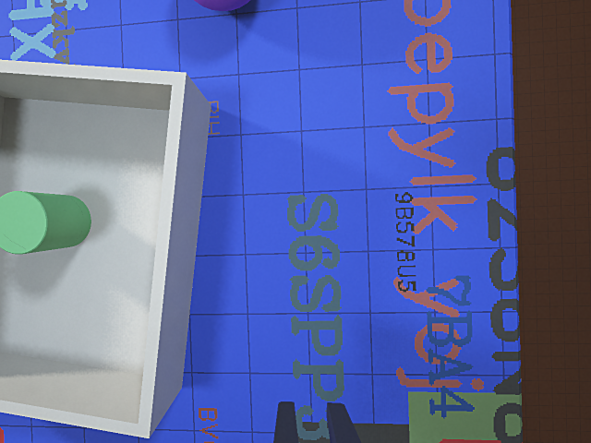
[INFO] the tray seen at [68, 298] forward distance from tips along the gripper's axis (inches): 2.9
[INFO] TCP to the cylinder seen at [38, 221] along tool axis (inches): 2.3
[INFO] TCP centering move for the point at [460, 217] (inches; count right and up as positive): [2.9, 1.0]
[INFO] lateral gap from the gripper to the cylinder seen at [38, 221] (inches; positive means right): -4.0
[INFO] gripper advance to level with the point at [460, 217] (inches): 3.1
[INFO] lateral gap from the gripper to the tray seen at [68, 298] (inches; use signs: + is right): -4.2
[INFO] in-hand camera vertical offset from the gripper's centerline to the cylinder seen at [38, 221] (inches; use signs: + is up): 1.2
